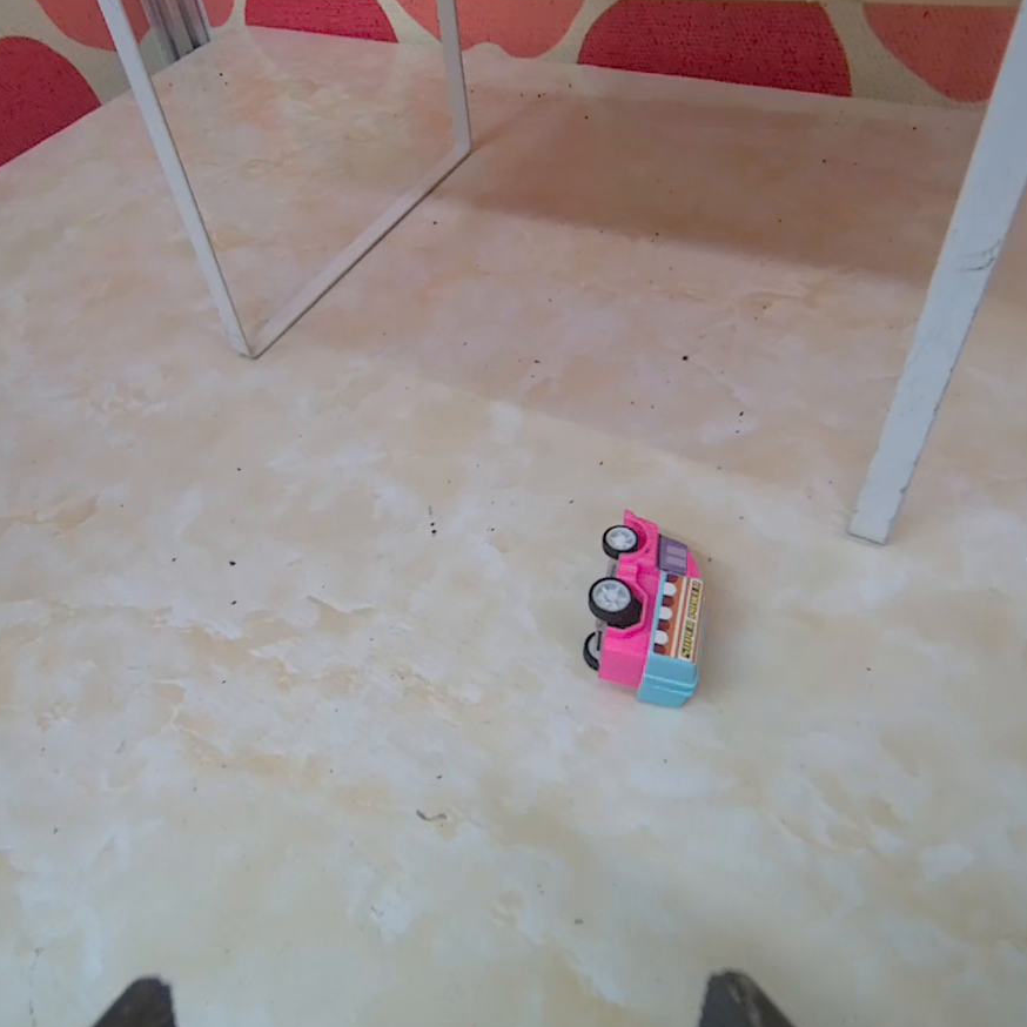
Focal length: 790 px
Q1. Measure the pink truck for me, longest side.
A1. Around 4.9cm

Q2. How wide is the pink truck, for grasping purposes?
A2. Around 3.3cm

